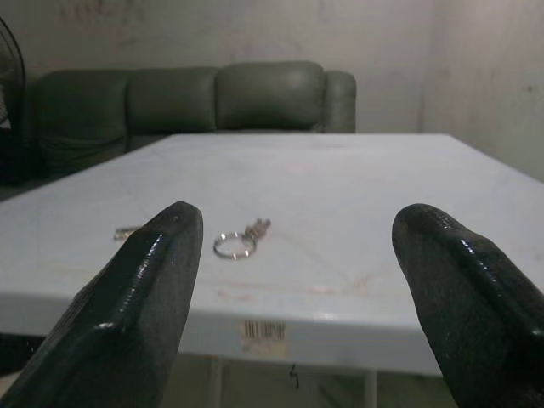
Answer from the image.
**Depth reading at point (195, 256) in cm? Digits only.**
9.4

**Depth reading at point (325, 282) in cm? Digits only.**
27.3

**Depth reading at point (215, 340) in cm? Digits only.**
24.2

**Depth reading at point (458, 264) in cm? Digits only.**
7.0

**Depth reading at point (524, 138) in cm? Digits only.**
91.7

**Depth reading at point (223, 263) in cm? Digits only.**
30.4

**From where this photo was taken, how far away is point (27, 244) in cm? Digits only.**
34.5

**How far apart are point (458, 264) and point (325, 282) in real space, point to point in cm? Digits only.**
20.9

